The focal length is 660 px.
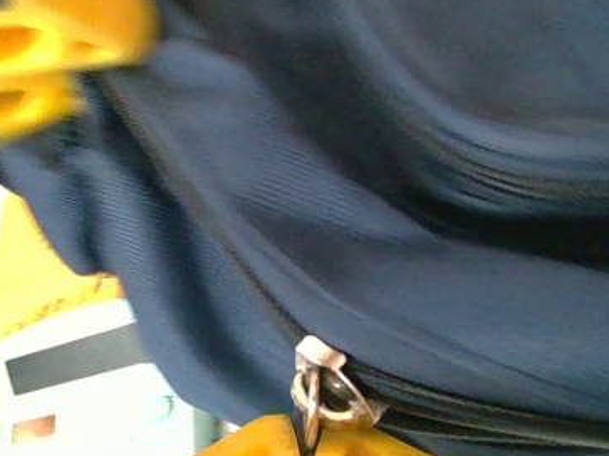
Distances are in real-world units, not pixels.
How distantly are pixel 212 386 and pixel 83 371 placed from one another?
190 mm

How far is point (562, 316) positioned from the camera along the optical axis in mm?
90

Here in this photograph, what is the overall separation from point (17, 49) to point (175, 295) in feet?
0.18

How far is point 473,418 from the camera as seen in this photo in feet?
0.29

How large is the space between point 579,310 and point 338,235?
0.119 ft

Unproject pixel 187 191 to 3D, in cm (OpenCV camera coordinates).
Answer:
(-2.0, -0.6, 11.1)

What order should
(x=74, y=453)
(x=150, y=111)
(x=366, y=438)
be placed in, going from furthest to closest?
(x=74, y=453) > (x=150, y=111) > (x=366, y=438)

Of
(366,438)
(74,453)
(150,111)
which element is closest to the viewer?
(366,438)

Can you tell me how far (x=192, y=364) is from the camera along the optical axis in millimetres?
127

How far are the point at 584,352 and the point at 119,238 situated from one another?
87mm

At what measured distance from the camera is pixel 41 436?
304 mm

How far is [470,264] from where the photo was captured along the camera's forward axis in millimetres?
96

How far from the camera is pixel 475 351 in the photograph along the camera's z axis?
88 millimetres

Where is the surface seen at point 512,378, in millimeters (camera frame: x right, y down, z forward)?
(28, 20, 88)

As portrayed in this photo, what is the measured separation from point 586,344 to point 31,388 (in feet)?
0.94

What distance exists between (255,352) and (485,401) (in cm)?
5.1

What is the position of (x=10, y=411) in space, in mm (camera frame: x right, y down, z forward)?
(-143, 90, 319)

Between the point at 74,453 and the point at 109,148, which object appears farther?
the point at 74,453

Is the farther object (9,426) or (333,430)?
(9,426)

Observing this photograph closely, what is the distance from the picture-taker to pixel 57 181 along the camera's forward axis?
140 mm

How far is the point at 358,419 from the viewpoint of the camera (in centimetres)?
8.7

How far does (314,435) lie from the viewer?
8.5 cm
